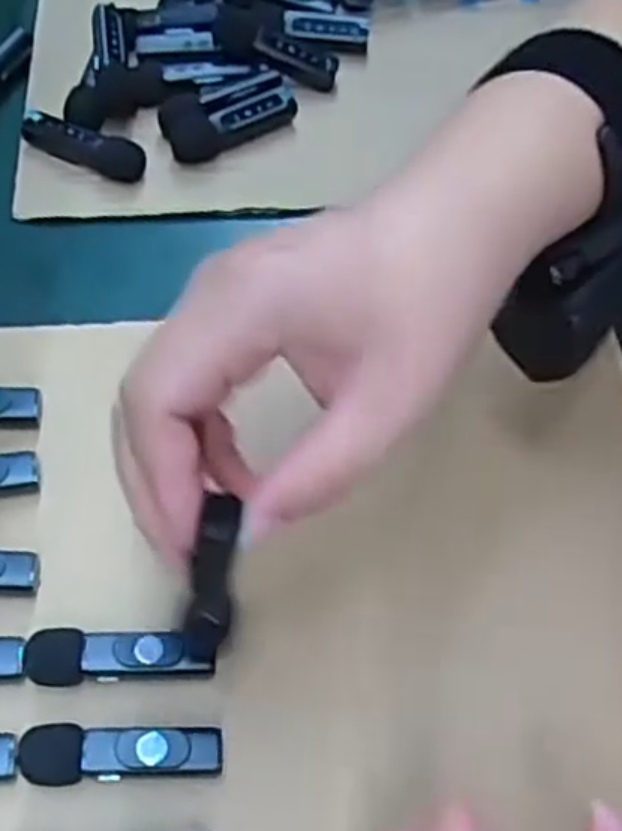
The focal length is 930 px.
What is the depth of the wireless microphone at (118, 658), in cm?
32.2
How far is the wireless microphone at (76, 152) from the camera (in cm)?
45.0
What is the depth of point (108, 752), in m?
0.297
